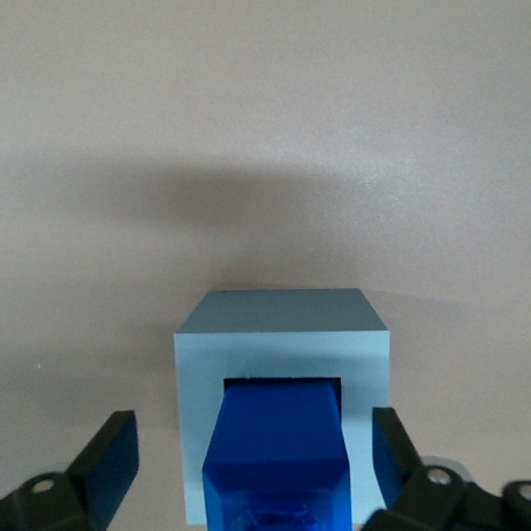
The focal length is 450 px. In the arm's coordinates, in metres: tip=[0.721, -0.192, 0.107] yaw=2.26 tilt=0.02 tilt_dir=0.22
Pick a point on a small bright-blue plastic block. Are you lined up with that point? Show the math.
Small bright-blue plastic block: pixel (279, 459)
Going straight down, the gripper lands at: (258, 409)
Offset right in the image ≈ 0.007 m
Offset up in the image ≈ -0.004 m
Image right, in the arm's axes = (cos(yaw), sin(yaw)) = (cos(2.26), sin(2.26)) = (-0.636, 0.772)
Image up, in the arm's axes = (-sin(yaw), cos(yaw)) = (-0.772, -0.636)
Move = offset right * image right + offset up * image up = 0.007 * (-0.636, 0.772) + (-0.004) * (-0.772, -0.636) = (-0.001, 0.008) m
Target = tip + move = (0.721, -0.192) + (-0.001, 0.008) = (0.720, -0.184) m
Length of the move = sqrt((-0.001)^2 + 0.008^2) = 0.008 m
Lined up (within 0.02 m)? 0.008 < 0.02, so yes
